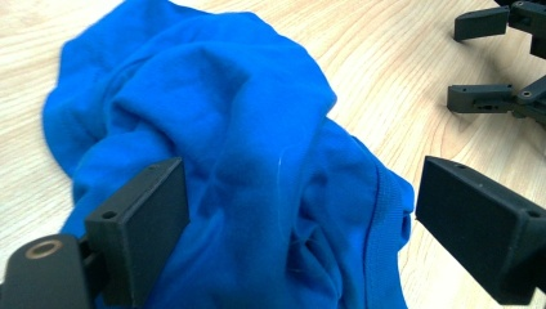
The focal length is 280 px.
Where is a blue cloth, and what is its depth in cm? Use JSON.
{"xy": [187, 84], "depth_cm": 10.0}
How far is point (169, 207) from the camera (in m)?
0.073
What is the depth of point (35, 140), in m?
0.129
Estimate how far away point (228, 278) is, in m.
0.071
